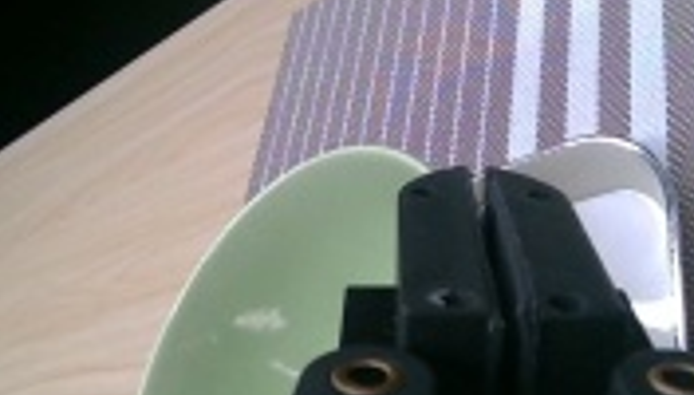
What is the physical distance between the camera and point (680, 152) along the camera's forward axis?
232 mm

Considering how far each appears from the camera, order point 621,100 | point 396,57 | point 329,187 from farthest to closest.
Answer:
point 396,57 → point 621,100 → point 329,187

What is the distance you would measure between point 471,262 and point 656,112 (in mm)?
177

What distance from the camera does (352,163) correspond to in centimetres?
22.4

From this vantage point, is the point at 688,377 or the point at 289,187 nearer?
the point at 688,377

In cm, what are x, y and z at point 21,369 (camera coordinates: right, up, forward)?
(-18.5, -9.8, 50.2)

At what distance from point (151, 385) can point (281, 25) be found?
0.252m

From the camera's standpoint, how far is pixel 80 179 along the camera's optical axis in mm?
571

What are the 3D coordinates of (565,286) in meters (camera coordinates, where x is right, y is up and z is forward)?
(0.021, -0.008, 0.081)

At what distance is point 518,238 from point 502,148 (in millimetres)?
199

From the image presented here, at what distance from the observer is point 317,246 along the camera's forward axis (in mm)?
248

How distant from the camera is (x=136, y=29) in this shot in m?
1.637

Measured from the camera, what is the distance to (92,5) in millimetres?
1592

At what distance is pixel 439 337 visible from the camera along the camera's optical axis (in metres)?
0.078

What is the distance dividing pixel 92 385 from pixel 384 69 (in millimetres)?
213

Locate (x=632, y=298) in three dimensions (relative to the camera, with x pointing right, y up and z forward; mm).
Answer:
(74, -26, 220)

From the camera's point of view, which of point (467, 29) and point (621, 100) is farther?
point (467, 29)

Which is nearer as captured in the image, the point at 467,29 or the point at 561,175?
the point at 561,175

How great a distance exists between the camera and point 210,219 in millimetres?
415

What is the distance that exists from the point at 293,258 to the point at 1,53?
1.362 meters

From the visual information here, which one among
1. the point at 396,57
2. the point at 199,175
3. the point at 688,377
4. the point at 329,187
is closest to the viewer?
the point at 688,377

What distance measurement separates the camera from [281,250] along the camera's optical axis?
0.250 meters

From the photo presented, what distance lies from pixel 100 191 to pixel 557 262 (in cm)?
48.4
